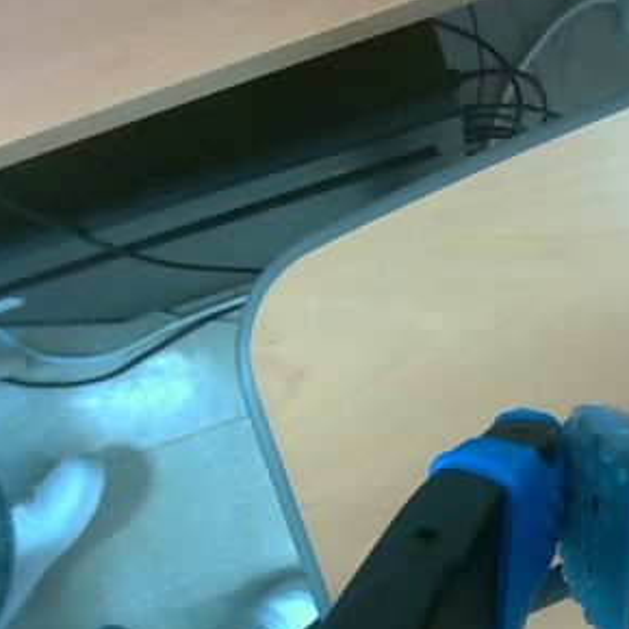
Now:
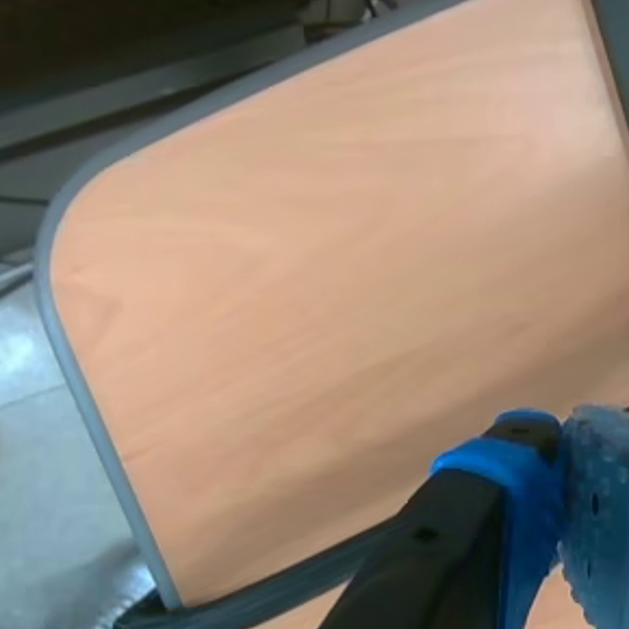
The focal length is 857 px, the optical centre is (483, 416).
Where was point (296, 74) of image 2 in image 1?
[468, 176]
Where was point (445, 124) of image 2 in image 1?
[599, 219]
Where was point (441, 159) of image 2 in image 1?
[594, 250]
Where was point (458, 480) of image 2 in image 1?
on the gripper
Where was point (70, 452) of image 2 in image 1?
[219, 488]
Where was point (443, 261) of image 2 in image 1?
[592, 342]
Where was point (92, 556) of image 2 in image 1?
[232, 586]
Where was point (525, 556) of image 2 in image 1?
on the gripper
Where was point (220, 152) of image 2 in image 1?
[399, 243]
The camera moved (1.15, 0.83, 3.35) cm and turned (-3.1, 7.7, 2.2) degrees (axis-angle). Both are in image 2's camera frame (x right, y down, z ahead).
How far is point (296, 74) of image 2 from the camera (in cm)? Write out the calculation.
Match in image 1: (468, 176)
Lens distortion: small
Corrected for the turn = (468, 176) rotated by (3.1, -7.7, -2.2) degrees = (340, 125)
Disparity in y = 125 - 74 = 51 px
Pixels from centre = 125 - 416 = -291 px
Depth = (focal length * move down - pixels from centre * move ahead) / disparity = (857 * 0.83 - (-291) * 3.35) / 51 = (711.31 - (-974.85)) / 51 = 1686.16 / 51 = 33.1 cm
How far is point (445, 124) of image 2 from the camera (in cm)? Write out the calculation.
Match in image 1: (599, 219)
Lens distortion: small
Corrected for the turn = (599, 219) rotated by (3.1, -7.7, -2.2) degrees = (475, 169)
Disparity in y = 169 - 124 = 45 px
Pixels from centre = 169 - 416 = -247 px
Depth = (focal length * move down - pixels from centre * move ahead) / disparity = (857 * 0.83 - (-247) * 3.35) / 45 = (711.31 - (-827.45)) / 45 = 1538.76 / 45 = 34.2 cm
